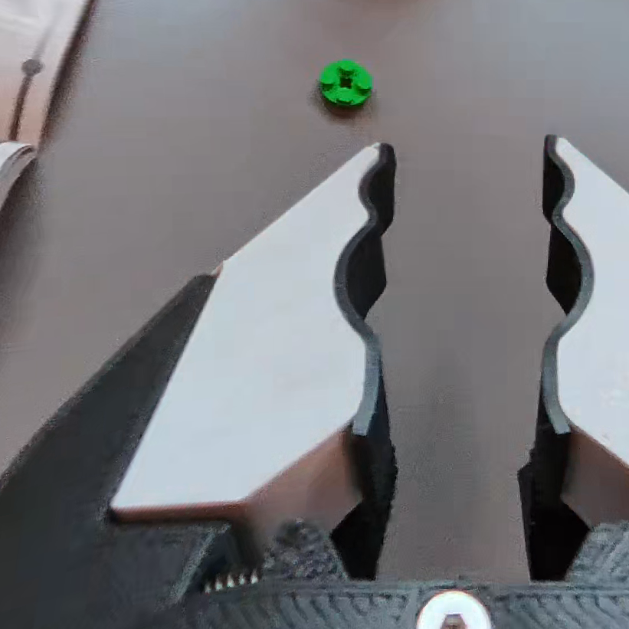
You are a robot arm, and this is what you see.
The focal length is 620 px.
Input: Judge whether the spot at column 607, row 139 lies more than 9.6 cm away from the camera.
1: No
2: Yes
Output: 2
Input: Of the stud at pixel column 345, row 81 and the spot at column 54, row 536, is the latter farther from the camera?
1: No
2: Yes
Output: 1
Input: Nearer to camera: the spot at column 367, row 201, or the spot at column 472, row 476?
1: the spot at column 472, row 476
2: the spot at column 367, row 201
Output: 2
